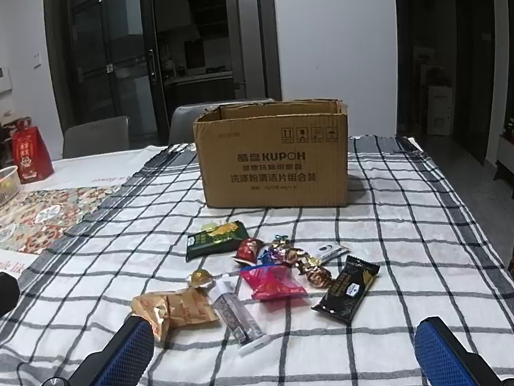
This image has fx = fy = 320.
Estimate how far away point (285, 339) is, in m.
0.30
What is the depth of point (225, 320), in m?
0.31
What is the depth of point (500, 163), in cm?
217.3
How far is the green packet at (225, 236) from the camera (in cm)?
44.2
